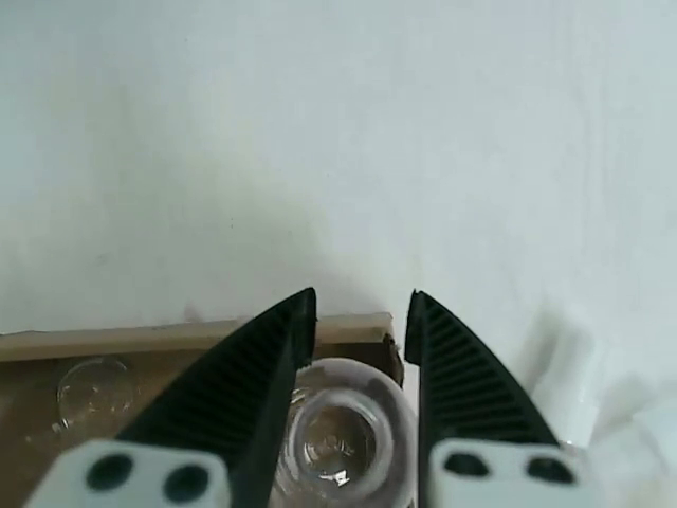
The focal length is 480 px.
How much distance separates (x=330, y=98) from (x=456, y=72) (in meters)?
0.056

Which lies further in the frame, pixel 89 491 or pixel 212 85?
pixel 212 85

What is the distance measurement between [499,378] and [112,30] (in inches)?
9.26

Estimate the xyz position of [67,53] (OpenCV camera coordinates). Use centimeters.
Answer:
(-13.7, -9.7, 23.1)

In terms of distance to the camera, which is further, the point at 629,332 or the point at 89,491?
the point at 629,332

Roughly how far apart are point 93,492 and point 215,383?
0.104 ft

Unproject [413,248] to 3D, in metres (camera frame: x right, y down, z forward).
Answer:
(0.027, -0.003, 0.205)

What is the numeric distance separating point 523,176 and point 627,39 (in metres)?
0.073

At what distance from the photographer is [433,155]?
20.6cm

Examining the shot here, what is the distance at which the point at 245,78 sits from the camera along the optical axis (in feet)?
0.719

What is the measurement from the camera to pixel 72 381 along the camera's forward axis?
0.212 meters

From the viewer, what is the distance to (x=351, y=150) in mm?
211

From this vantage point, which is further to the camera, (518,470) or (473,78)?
(473,78)

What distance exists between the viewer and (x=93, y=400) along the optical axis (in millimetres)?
209

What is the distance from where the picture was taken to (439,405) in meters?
0.093

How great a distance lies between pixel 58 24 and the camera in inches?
9.15

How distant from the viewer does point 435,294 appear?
202 millimetres
